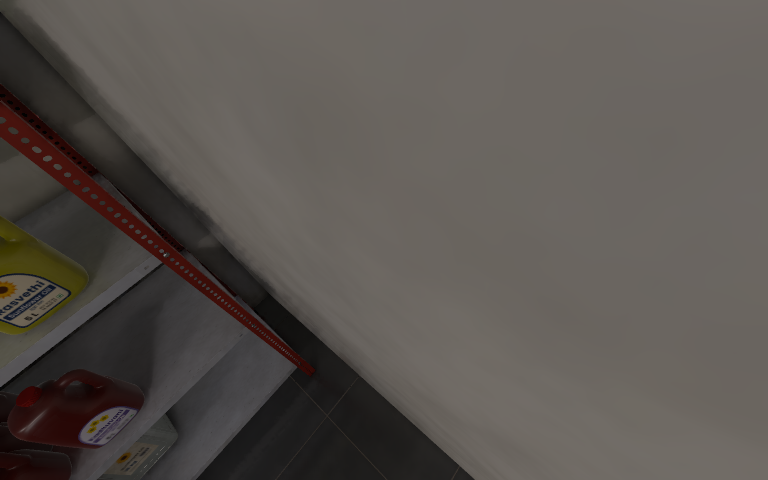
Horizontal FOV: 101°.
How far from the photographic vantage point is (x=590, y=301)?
4.62 inches

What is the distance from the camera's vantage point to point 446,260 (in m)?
0.169

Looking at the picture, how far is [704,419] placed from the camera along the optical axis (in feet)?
0.397

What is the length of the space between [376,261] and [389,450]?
4.970 feet

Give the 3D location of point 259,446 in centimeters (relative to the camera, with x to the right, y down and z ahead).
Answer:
(-60.4, 100.2, 153.9)

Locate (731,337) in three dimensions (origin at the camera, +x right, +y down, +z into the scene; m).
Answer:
(0.098, 0.028, 0.090)

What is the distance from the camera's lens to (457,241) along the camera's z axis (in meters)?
0.149

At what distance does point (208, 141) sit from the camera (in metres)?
0.331

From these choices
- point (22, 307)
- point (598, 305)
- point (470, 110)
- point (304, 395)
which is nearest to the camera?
point (470, 110)

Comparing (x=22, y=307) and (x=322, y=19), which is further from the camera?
(x=22, y=307)

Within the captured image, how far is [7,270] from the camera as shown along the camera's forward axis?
65.3 cm

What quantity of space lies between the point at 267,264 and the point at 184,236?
93.4 cm

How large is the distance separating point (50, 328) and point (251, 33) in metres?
0.965

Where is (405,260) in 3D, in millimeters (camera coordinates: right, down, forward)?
(14, 13, 205)

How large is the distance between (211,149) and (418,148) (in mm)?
309

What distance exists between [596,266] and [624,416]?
0.109 meters

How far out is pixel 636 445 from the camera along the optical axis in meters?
0.172

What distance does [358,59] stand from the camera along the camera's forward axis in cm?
11.0

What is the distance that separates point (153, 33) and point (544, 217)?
0.279 meters

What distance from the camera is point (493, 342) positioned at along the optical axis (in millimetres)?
203

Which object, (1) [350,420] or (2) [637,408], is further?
(1) [350,420]

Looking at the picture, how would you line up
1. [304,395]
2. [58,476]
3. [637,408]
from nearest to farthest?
1. [637,408]
2. [58,476]
3. [304,395]

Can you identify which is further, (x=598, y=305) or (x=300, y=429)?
(x=300, y=429)
